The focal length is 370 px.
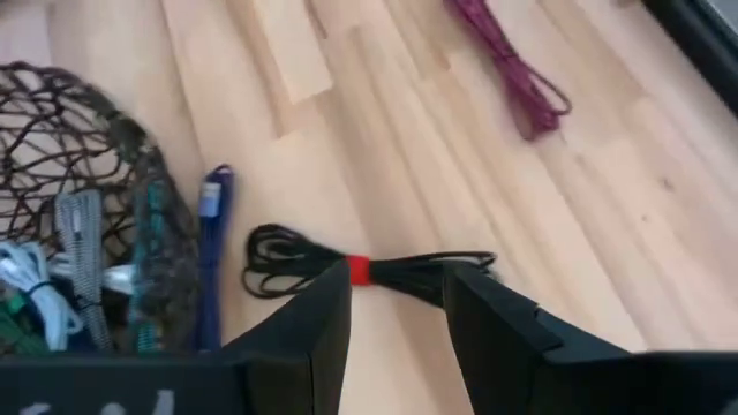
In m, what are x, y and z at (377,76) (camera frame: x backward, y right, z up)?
(-0.325, 0.010, 0.116)

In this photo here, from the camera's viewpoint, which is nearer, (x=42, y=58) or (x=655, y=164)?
(x=655, y=164)

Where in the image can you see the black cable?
(358, 271)

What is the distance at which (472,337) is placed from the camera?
87 millimetres

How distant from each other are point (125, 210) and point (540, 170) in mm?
347

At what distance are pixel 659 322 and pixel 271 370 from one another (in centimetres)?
29.0

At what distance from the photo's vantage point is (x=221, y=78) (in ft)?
1.17

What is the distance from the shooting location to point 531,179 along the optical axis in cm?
27.9

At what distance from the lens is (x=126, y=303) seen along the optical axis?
0.29m

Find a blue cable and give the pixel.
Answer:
[209,248]

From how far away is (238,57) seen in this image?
0.36 m

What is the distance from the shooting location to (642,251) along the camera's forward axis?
253 millimetres

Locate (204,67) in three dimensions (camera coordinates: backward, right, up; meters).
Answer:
(-0.363, -0.157, 0.139)

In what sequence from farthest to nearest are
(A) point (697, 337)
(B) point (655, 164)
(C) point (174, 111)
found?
(C) point (174, 111)
(B) point (655, 164)
(A) point (697, 337)

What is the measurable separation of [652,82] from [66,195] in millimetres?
458

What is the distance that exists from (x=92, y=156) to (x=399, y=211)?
294 mm

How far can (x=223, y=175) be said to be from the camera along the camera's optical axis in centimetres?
31.8

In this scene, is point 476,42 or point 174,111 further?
point 174,111

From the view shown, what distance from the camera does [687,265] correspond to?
246mm
